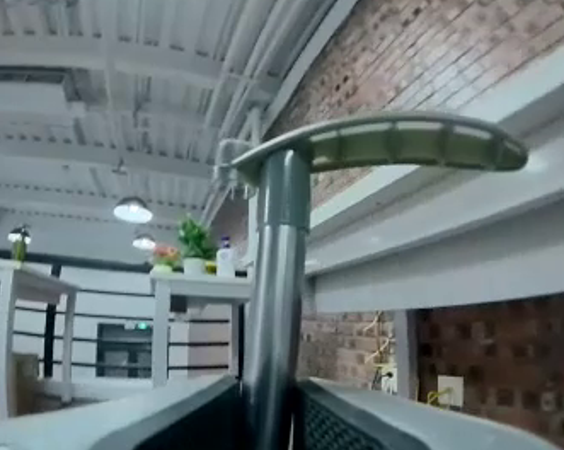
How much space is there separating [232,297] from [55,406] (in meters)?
1.306

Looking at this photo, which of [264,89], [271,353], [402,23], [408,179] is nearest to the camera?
[271,353]

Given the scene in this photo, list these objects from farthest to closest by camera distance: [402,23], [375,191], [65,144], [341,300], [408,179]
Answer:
[65,144] → [402,23] → [341,300] → [375,191] → [408,179]

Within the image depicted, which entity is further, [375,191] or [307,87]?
[307,87]

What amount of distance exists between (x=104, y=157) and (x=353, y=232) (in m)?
4.099

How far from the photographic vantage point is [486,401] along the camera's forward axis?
0.510m

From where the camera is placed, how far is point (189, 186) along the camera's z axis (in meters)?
4.540

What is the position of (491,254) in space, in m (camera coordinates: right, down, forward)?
(0.207, 0.025, 0.216)

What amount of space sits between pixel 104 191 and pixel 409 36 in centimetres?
550.9

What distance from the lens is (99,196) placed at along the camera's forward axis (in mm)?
4721

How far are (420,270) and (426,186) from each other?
0.365 ft

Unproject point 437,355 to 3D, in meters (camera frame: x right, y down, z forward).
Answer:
(0.498, 0.402, 0.693)

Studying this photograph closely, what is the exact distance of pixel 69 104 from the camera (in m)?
2.126

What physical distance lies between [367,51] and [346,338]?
1.446 meters

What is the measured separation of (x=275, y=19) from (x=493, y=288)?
208.2 cm

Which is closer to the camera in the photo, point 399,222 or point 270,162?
point 270,162

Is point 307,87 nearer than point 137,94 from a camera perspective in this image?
Yes

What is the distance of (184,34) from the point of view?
199.3cm

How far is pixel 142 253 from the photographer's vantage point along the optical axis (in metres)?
5.417

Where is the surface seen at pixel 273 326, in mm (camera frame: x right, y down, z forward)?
(-3, 37, 89)

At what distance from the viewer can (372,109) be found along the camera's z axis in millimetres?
1157

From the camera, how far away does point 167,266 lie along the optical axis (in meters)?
1.140

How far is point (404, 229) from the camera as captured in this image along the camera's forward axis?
25.7cm
